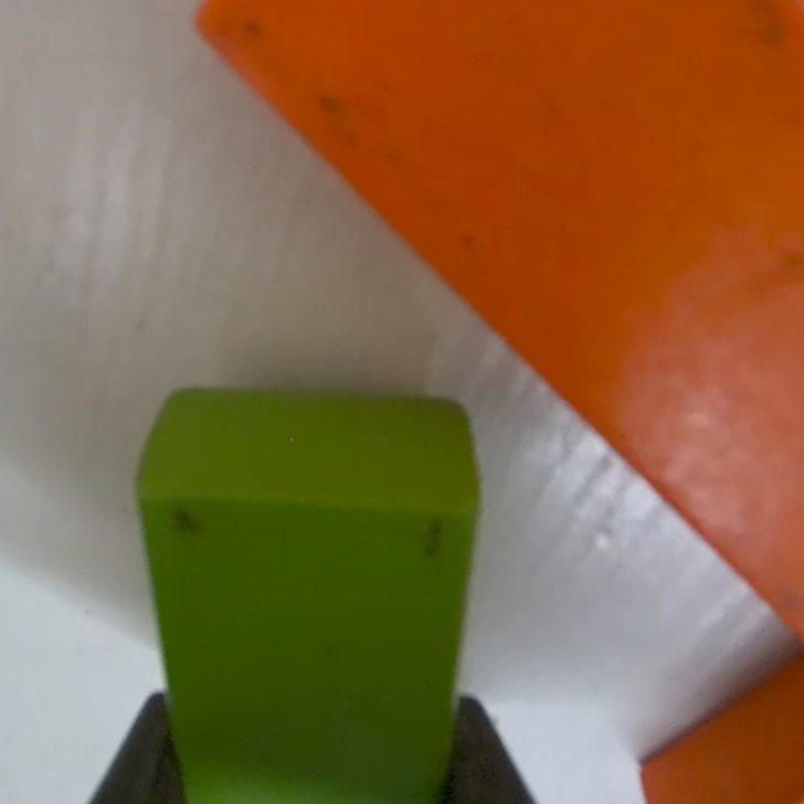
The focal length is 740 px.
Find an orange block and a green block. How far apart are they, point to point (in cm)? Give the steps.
Orange block: at (512, 13), depth: about 5.0 cm
Green block: at (307, 497), depth: about 6.5 cm
Difference in the image plane: about 3.7 cm
Depth difference = 6.5 - 5.0 = 1.5 cm
Total distance = sqrt(difference in the image plane^2 + depth difference^2) = sqrt(3.7^2 + 1.5^2) = 4.0 cm
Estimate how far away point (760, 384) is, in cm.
6.1
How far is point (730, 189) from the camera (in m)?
0.05
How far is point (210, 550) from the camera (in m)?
0.07
